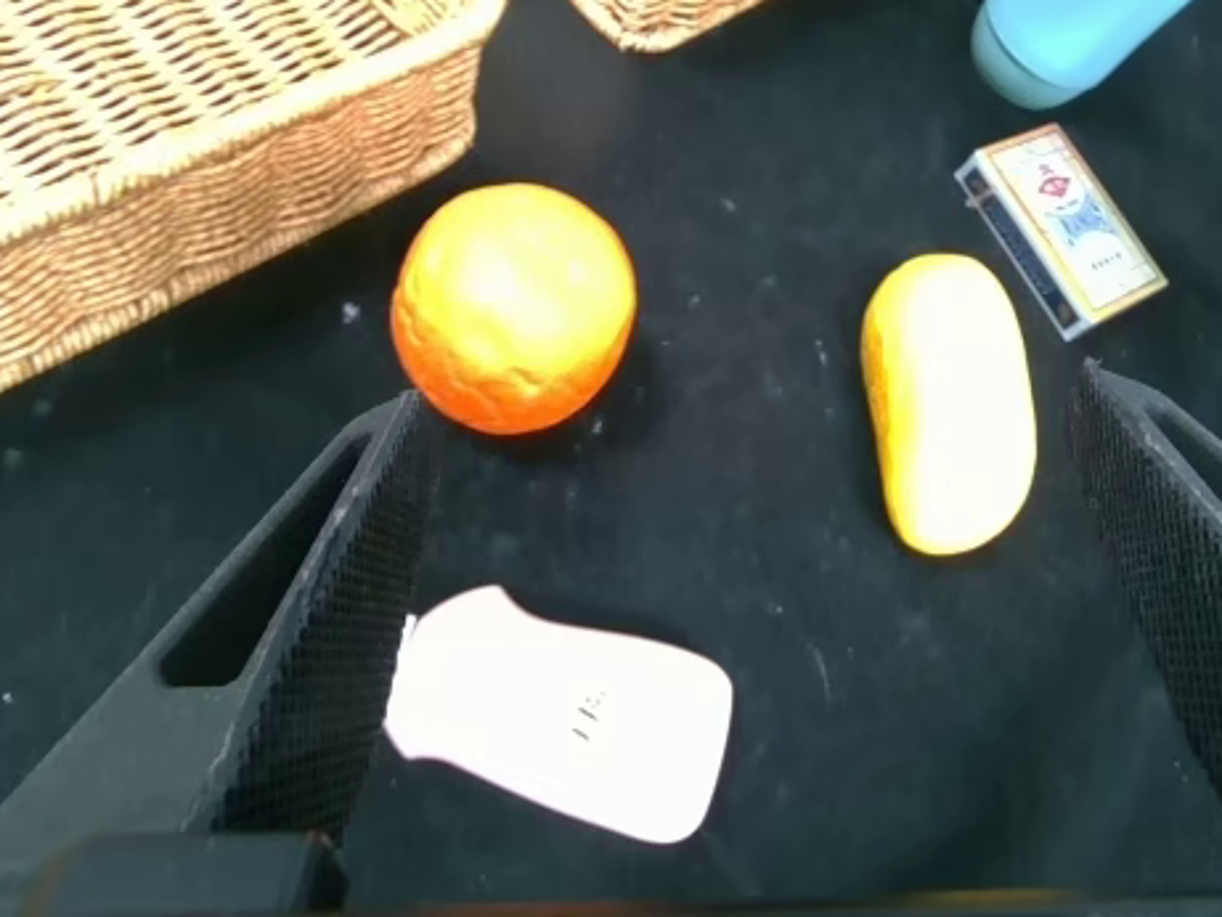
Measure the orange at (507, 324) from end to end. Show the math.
Real span ≈ 7.4 cm
Opposite edges: (473, 428), (552, 190)
Apparent span = √((552 − 473)² + (428 − 190)²) = 251 px
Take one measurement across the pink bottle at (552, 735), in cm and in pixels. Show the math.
Real span ≈ 4.9 cm
Opposite edges: (531, 801), (589, 628)
Apparent span = √((589 − 531)² + (801 − 628)²) = 182 px
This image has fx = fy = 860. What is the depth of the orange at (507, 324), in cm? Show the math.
Depth = focal length × real span ÷ apparent span = 860 × 7.4 ÷ 251 = 25.4 cm
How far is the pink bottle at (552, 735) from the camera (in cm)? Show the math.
Depth = focal length × real span ÷ apparent span = 860 × 4.9 ÷ 182 = 23.2 cm
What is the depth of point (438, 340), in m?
0.238
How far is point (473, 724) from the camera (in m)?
0.228
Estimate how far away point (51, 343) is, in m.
0.242
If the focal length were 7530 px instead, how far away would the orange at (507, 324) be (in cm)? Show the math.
Depth = focal length × real span ÷ apparent span = 7530 × 7.4 ÷ 251 = 222.0 cm
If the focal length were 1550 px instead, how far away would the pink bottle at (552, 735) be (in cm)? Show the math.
Depth = focal length × real span ÷ apparent span = 1550 × 4.9 ÷ 182 = 41.7 cm
